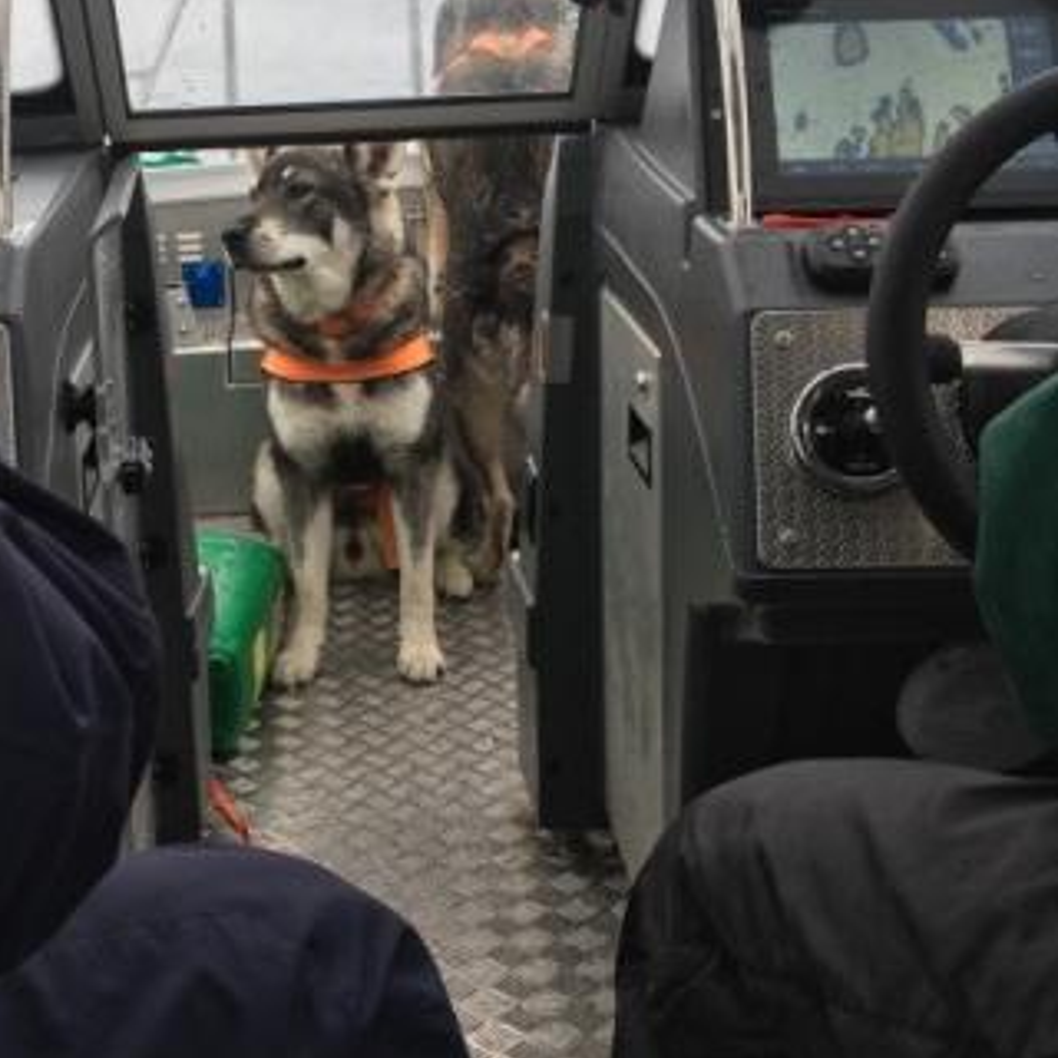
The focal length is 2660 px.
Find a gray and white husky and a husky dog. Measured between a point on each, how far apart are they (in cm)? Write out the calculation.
Gray and white husky: pixel (345, 391), depth ≈ 366.0 cm
Husky dog: pixel (500, 186), depth ≈ 375.0 cm
Difference in the image plane ≈ 36.9 cm
Depth difference = 375.0 - 366.0 = 9.0 cm
Total distance = √(difference in the image plane² + depth difference²) = √(36.9² + 9.0²) = 38.0 cm
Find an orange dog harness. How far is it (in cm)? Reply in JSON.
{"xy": [352, 365], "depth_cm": 364.5}
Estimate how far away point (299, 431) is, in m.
3.67
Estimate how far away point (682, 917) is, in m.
2.00
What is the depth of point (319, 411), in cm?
366.5
